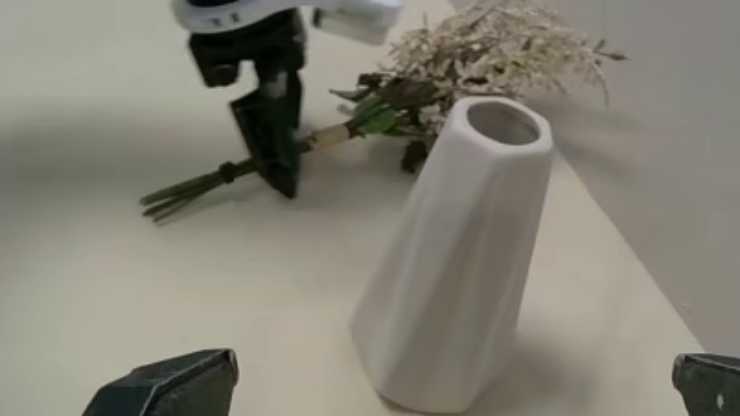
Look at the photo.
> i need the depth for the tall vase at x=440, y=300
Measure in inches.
11.9
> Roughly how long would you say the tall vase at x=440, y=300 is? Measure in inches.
5.7
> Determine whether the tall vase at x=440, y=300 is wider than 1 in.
yep
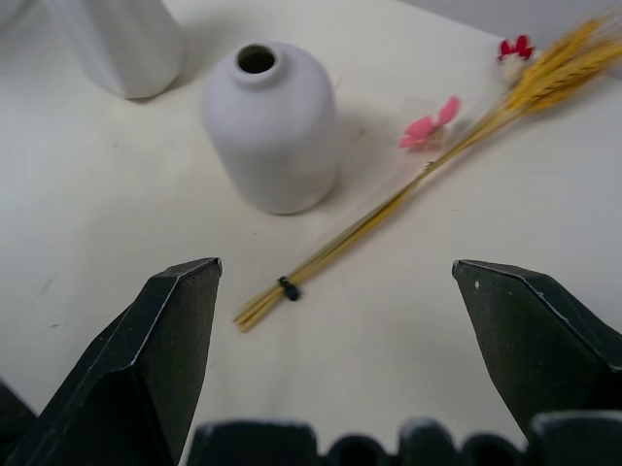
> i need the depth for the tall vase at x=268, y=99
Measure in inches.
7.0
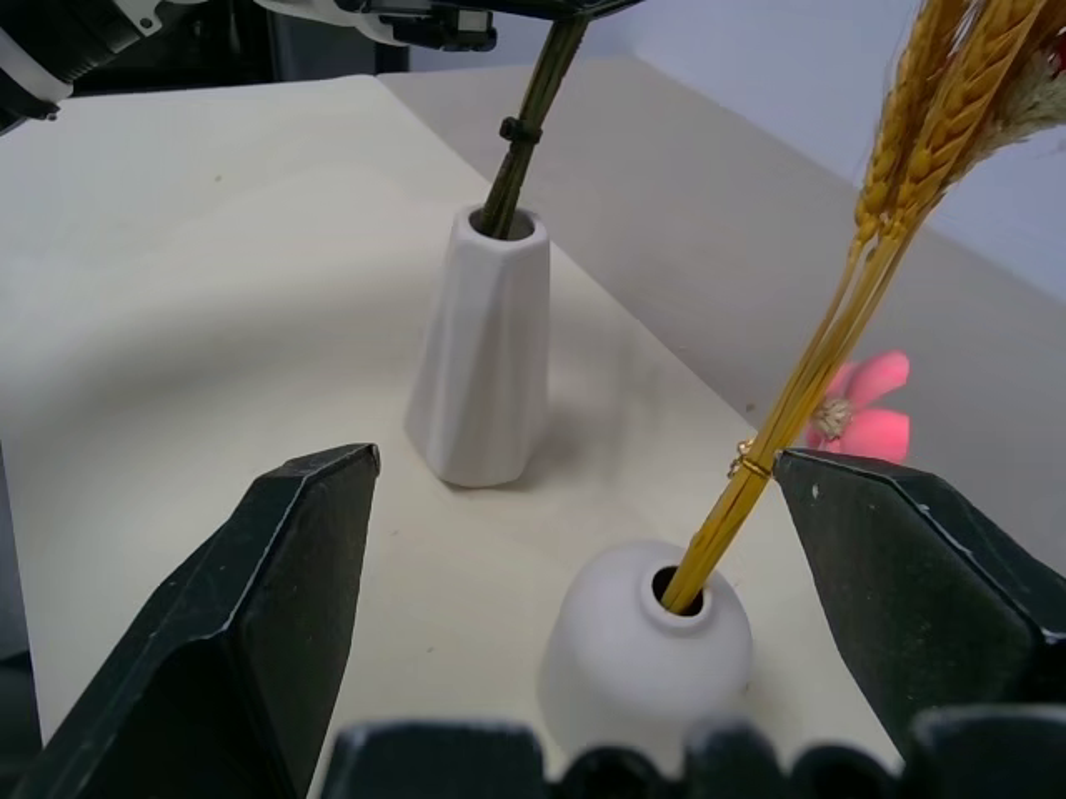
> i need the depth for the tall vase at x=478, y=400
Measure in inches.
12.4
